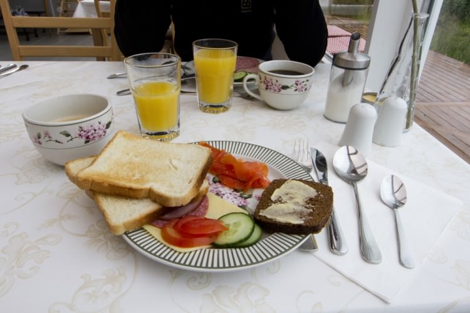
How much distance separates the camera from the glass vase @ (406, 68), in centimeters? Around 73.9 cm
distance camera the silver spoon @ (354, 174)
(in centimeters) Around 59.5 cm
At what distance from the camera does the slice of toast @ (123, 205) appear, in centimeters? Around 49.0 cm
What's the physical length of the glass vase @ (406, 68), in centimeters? Around 21.3 cm
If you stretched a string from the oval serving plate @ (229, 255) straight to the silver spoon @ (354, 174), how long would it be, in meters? Around 0.251 m
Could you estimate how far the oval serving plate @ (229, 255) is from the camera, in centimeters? Around 43.8 cm
